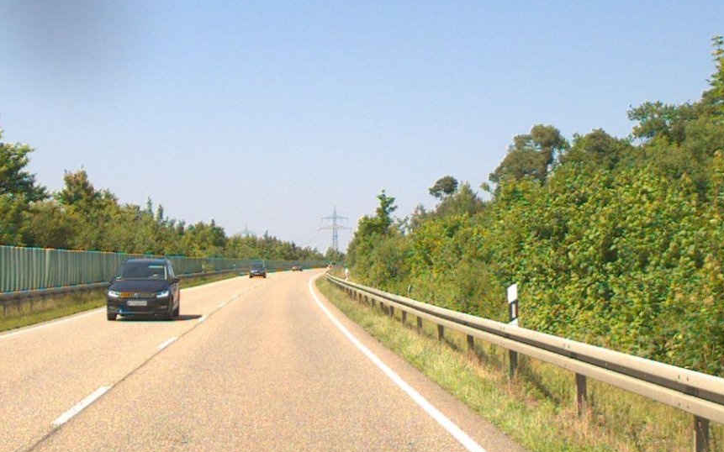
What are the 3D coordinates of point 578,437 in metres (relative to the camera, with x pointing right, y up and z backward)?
(1.95, -1.82, -12.32)

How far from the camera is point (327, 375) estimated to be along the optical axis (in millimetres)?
18844

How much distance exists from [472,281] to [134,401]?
2561 cm

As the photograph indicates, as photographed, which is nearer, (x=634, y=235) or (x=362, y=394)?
(x=362, y=394)

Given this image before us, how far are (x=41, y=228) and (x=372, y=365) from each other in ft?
132

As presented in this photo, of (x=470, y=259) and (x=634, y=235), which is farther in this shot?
(x=470, y=259)

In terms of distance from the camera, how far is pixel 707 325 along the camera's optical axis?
1873 cm

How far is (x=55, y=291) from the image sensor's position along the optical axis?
142 feet

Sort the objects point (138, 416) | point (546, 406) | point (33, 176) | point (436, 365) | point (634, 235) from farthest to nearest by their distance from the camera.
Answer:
point (33, 176) → point (634, 235) → point (436, 365) → point (546, 406) → point (138, 416)

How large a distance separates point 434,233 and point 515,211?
18345 millimetres

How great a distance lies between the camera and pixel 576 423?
13631mm

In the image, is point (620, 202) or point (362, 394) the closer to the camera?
point (362, 394)

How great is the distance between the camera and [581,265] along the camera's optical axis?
95.0ft

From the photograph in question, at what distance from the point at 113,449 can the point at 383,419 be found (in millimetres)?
3276

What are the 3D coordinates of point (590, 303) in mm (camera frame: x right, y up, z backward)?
(4742, -1542, -28397)

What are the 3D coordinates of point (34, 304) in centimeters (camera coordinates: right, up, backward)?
(-1013, -232, -4156)

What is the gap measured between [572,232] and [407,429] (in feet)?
58.0

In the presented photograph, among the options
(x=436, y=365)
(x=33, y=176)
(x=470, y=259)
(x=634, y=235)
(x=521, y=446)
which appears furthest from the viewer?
(x=33, y=176)

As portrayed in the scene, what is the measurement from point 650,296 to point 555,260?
7.04 meters

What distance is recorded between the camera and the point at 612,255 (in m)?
27.1

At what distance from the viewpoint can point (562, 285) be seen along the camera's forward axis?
99.9ft

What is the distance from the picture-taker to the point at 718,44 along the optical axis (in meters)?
18.6

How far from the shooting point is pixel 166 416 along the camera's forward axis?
541 inches
